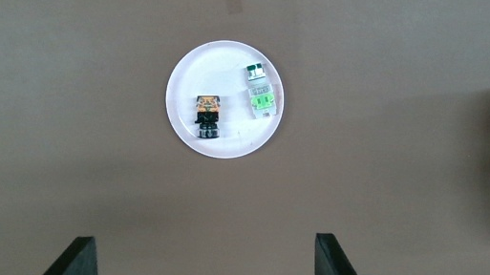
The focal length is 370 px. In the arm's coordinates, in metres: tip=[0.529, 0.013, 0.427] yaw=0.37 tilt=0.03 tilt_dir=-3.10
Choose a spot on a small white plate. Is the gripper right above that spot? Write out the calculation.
Small white plate: at (212, 70)
Spot straight below the gripper: (234, 121)
Gap right in the picture ~ -0.033 m
Gap up in the picture ~ 0.083 m
Picture right, in the arm's axes = (cos(yaw), sin(yaw)) = (cos(0.37), sin(0.37)) = (0.932, 0.362)
Picture up, in the arm's axes = (-sin(yaw), cos(yaw)) = (-0.362, 0.932)
Move = gap right * picture right + gap up * picture up = -0.033 * (0.932, 0.362) + 0.083 * (-0.362, 0.932) = (-0.061, 0.065) m
New position = tip + move = (0.529, 0.013) + (-0.061, 0.065) = (0.468, 0.078) m
Length of the move = sqrt((-0.061)**2 + 0.065**2) = 0.089 m
Lined up (within 0.02 m)? 0.089 >= 0.02, so no
